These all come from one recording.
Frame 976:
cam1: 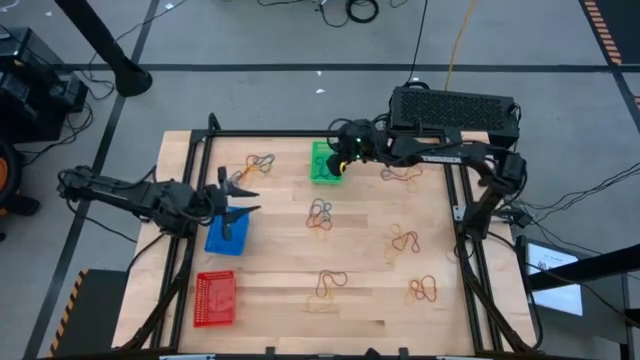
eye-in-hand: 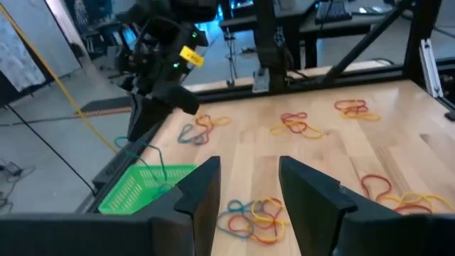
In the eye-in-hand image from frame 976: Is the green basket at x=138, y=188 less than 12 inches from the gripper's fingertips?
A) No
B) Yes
A
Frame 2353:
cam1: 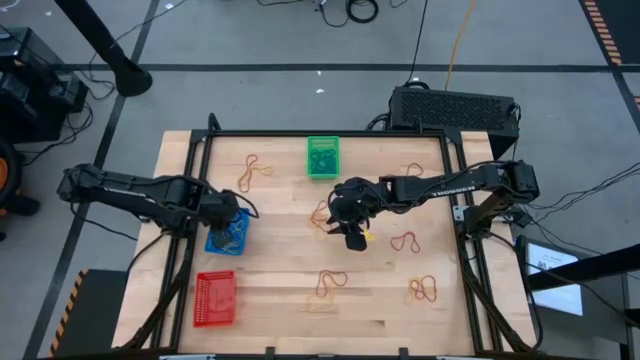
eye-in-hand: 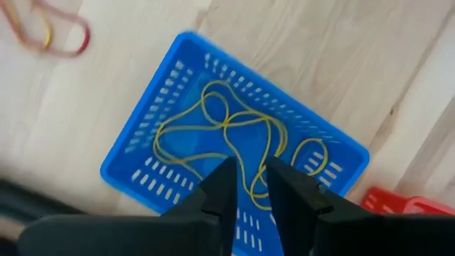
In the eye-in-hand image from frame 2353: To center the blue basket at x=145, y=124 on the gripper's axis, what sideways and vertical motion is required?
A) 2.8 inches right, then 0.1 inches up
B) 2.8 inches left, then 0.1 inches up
B
